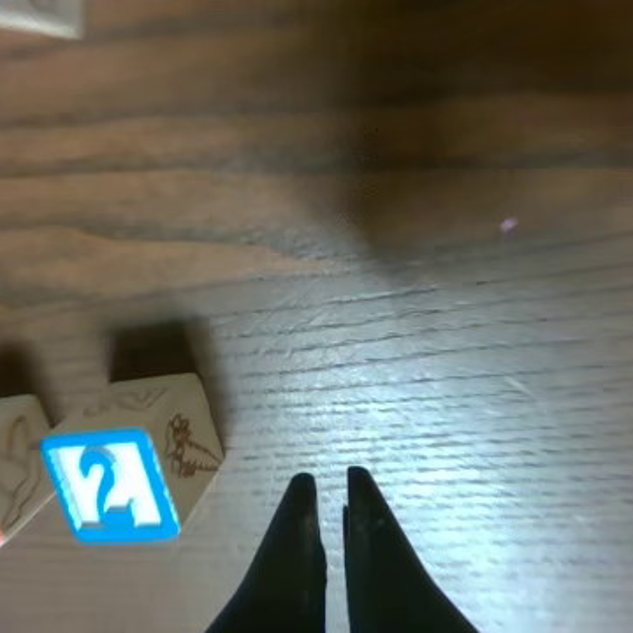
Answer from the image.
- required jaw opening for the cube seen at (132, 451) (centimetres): 4.0
